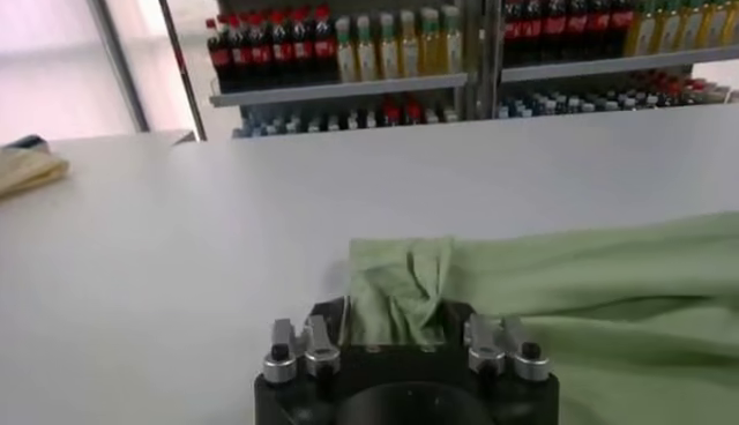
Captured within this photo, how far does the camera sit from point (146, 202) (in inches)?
16.69

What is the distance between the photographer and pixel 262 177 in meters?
0.458

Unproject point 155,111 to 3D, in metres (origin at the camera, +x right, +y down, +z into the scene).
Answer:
(-1.177, -0.588, 2.077)

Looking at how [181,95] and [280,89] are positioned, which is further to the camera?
[181,95]

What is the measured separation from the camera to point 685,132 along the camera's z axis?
462 millimetres

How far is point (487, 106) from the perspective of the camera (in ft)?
3.991

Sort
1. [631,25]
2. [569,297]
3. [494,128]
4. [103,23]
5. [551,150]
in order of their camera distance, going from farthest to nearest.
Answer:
[103,23]
[631,25]
[494,128]
[551,150]
[569,297]

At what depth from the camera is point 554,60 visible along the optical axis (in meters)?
1.270

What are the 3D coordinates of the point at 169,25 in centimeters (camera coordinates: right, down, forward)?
(-60.4, -58.0, 113.7)

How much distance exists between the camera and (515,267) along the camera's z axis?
267 mm

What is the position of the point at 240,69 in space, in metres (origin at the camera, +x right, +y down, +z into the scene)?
(-0.441, -0.508, 1.297)

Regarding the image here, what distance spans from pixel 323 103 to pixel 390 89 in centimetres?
37.7

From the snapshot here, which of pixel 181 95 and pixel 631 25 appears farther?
pixel 181 95

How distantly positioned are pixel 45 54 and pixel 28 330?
7.513 ft

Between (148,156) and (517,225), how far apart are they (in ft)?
1.706

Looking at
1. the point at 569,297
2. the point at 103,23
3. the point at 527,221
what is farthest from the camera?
the point at 103,23

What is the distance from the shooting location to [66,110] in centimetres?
199.8

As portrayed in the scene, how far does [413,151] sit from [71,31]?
7.120 feet

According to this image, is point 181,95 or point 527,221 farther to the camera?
point 181,95

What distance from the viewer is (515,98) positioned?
148.6 centimetres

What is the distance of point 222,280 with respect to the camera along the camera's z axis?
0.962 feet

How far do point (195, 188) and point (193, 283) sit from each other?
0.186 meters

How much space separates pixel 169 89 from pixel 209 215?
78.63 inches
